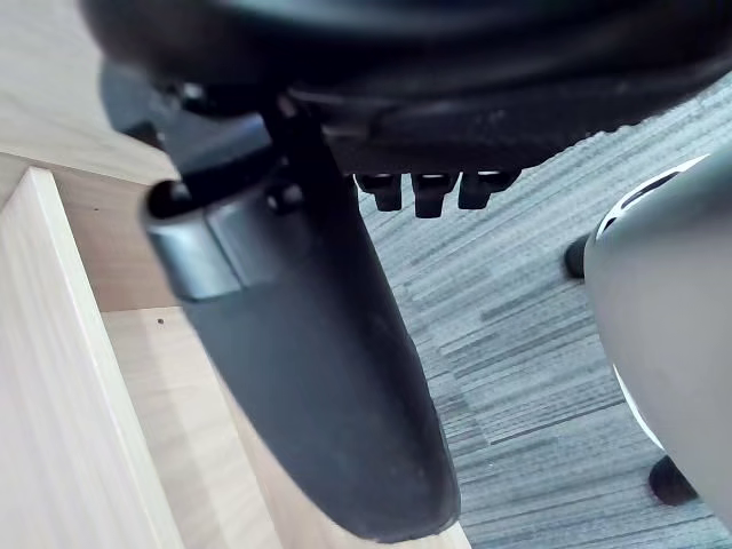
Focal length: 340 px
Q1. Is the surface at 254,286 or is the surface at 1,313 the farther one from the camera?
Options: the surface at 1,313 | the surface at 254,286
A1. the surface at 1,313

Q2. Can you tell how far the surface at 254,365 is from the camera?
Options: 5.3 cm | 3.3 cm
A2. 5.3 cm

Q3. the depth at the surface at 668,126?
Options: 99.1 cm | 47.6 cm
A3. 47.6 cm

Q4. Is the separation between the surface at 667,245 and the camera under 10 cm?
Options: No | Yes
A4. No

Q5. Is the gap between the camera and the surface at 77,321 smaller than 15 cm?
Options: Yes | No
A5. No

Q6. From this vantage point, how far off is the surface at 700,276?
Options: 6.4 cm | 13.7 cm | 3.0 cm
A6. 13.7 cm

Q7. The surface at 254,286 from the surface at 77,321, distance?
Options: 49.7 cm | 15.0 cm | 33.4 cm | 22.4 cm
A7. 33.4 cm

Q8. Measure the straight-line distance from the surface at 668,126 to the surface at 667,245.
Options: 77.0 cm | 47.1 cm
A8. 47.1 cm

